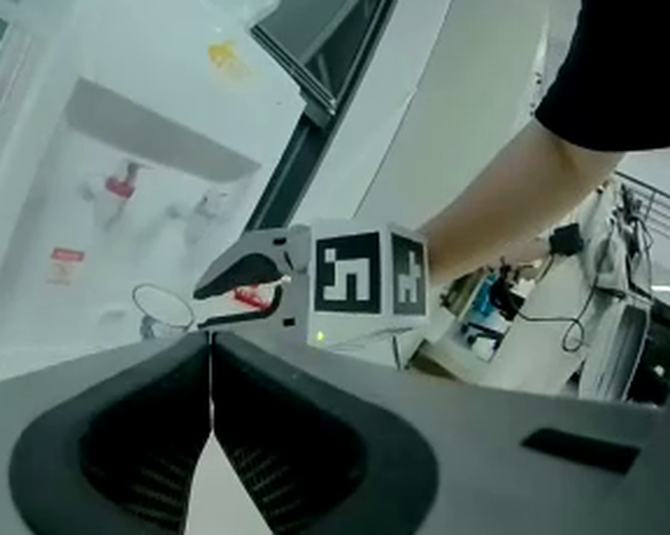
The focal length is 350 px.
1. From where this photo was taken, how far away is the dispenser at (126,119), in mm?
254 mm
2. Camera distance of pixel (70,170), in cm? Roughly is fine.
25 cm
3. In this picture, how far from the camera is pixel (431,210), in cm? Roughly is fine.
155 cm
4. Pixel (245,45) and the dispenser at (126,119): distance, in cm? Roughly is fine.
15 cm
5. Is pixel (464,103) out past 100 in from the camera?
No
